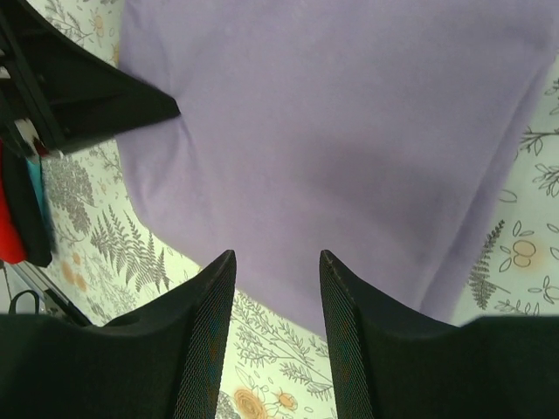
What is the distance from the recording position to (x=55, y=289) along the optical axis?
1.905 feet

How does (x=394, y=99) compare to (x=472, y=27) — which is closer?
(x=472, y=27)

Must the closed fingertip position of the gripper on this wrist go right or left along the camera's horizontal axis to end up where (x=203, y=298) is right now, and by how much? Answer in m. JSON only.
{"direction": "left", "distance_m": 0.019}

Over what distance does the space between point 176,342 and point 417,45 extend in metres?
0.156

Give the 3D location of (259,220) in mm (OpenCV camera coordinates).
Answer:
(-14, 5, 233)

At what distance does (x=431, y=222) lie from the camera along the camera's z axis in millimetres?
171

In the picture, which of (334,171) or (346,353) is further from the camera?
(334,171)

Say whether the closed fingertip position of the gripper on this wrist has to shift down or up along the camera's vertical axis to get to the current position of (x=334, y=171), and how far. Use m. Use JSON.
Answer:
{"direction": "up", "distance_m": 0.043}

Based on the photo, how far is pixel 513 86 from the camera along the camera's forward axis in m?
0.142

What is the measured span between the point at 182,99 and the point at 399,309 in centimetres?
21.7

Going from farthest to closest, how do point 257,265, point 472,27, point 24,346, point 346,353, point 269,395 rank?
point 269,395, point 257,265, point 472,27, point 346,353, point 24,346

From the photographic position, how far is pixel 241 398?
0.331m

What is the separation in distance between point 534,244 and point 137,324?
172 millimetres

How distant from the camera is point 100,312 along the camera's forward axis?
18.88 inches

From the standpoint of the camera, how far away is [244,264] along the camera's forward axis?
0.844 feet

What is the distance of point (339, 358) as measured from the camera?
9.7 cm

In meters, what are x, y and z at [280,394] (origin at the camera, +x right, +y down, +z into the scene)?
(0.001, 0.156, 0.295)

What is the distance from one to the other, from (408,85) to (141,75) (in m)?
0.209

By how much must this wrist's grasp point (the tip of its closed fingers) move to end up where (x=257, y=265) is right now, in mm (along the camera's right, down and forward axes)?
(-15, 19, 101)

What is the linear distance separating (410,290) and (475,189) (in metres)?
0.064

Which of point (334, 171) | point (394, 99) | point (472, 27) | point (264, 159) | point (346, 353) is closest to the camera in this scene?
point (346, 353)

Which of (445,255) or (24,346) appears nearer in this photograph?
(24,346)

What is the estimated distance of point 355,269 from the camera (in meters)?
0.202

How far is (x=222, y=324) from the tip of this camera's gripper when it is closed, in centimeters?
4.4

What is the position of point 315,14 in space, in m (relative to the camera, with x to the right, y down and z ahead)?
(0.018, -0.102, 0.175)

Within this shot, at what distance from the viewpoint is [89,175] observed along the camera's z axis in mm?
390

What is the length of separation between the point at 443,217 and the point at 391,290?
51mm
